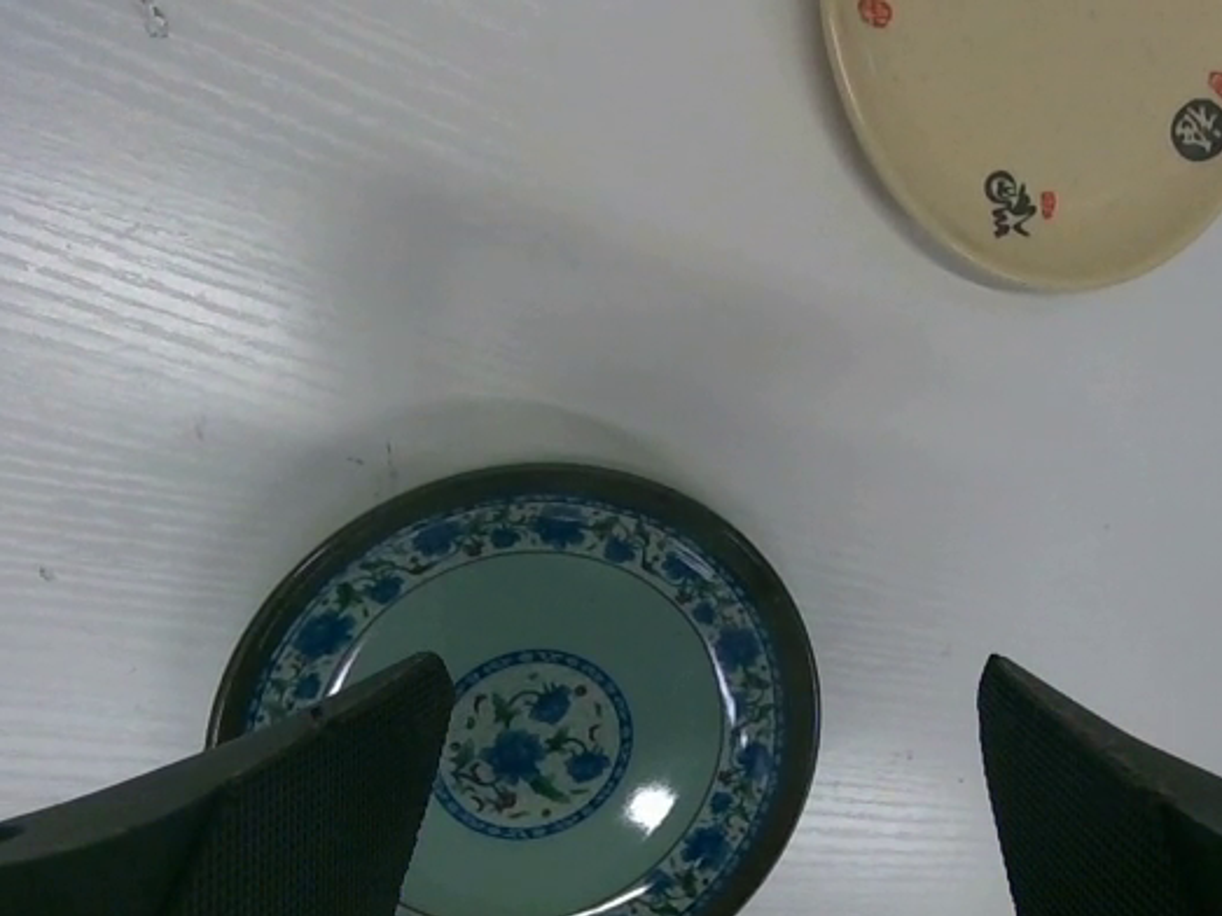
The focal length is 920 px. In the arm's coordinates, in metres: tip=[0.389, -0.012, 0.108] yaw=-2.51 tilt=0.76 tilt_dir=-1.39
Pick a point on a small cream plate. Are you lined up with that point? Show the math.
Small cream plate: at (1064, 139)
Going straight down, the gripper lands at: (586, 565)
Offset right in the picture ≈ 0.136 m
Offset up in the picture ≈ 0.112 m
Picture right, in the arm's axes = (cos(yaw), sin(yaw)) = (cos(-2.51), sin(-2.51)) = (-0.807, -0.590)
Picture up, in the arm's axes = (-sin(yaw), cos(yaw)) = (0.590, -0.807)
Move = offset right × picture right + offset up × picture up = 0.136 × (-0.807, -0.590) + 0.112 × (0.590, -0.807) = (-0.044, -0.171) m
New position = tip + move = (0.389, -0.012) + (-0.044, -0.171) = (0.345, -0.183) m
Distance to move = √((-0.044)² + (-0.171)²) = 0.177 m
Lined up (within 0.02 m)? 0.177 ≥ 0.02, so no
